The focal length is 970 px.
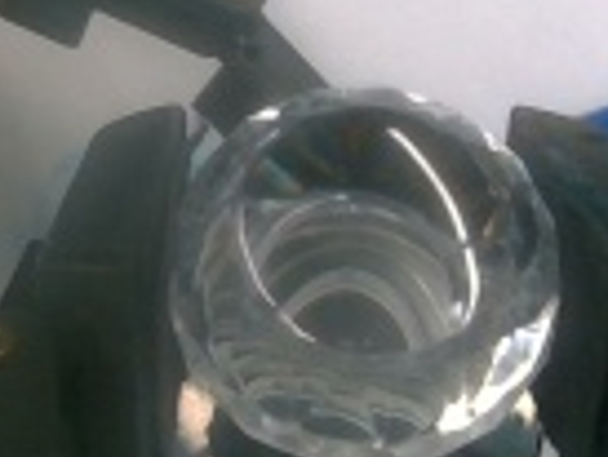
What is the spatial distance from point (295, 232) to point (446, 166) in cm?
1.5

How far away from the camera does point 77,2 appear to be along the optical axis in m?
0.153

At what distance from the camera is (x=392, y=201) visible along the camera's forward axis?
0.088 m

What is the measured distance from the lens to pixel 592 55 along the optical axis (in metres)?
0.273

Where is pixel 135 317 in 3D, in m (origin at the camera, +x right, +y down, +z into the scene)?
(-0.013, 0.007, 0.076)

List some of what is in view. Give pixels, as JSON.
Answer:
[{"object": "faceted clear knob", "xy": [361, 277]}]

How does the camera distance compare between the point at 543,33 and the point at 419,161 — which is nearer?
the point at 419,161

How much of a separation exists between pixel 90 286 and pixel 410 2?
22.7 cm

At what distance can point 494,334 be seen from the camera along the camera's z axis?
0.084 m

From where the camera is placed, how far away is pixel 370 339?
0.088 metres

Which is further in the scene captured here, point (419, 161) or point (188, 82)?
point (188, 82)

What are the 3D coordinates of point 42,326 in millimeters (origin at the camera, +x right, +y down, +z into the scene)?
(-20, 7, 73)

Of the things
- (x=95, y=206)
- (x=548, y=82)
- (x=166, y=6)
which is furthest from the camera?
(x=548, y=82)

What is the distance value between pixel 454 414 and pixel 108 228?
3.3 centimetres

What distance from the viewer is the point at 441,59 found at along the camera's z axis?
0.273 meters

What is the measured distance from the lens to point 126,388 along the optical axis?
0.076 metres

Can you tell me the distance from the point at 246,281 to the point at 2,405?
26 millimetres

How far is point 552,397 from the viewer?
91mm
